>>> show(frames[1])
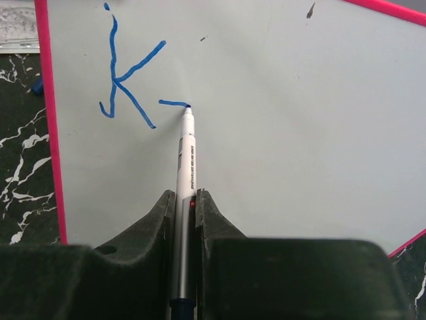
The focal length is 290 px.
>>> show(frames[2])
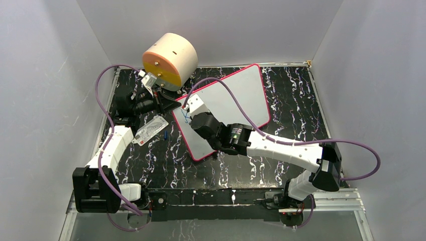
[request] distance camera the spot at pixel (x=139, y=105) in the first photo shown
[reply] 0.189 meters.
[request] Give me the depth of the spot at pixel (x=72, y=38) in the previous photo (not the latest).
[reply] 0.154 meters.
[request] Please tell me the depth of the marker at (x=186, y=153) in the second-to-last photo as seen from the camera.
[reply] 0.159 meters.
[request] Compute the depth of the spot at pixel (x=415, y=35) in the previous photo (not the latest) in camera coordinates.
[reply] 0.180 meters.
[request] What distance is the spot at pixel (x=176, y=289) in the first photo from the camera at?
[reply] 0.099 meters.
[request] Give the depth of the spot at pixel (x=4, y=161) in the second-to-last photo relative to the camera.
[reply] 0.317 meters.
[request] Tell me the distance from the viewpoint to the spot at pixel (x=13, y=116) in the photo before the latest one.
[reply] 0.329 meters.
